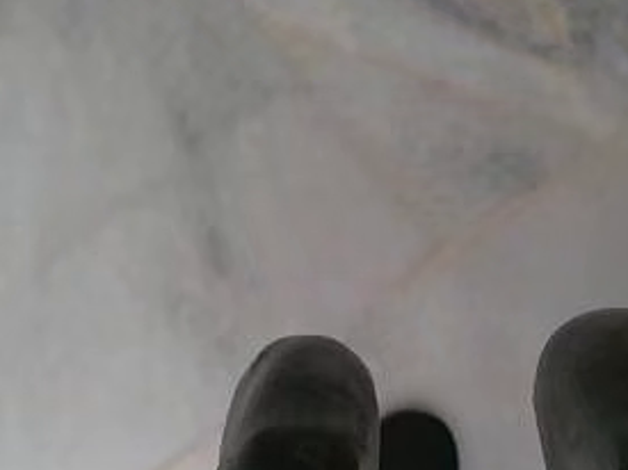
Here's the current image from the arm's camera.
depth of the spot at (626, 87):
65 centimetres.
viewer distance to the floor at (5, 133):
66 centimetres.
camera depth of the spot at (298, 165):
65 centimetres.
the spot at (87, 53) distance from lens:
67 centimetres.
